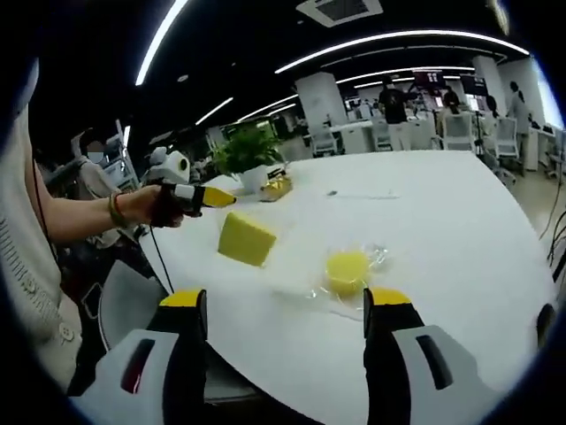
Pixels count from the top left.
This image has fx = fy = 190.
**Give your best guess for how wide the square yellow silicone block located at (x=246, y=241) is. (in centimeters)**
It measures about 8.0cm.

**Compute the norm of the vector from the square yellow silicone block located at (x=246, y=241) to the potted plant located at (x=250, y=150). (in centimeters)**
The distance is about 69.0cm.

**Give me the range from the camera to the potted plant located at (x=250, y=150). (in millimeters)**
Approximately 869mm.

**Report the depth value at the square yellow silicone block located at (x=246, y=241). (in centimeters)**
Looks like 27.8cm.

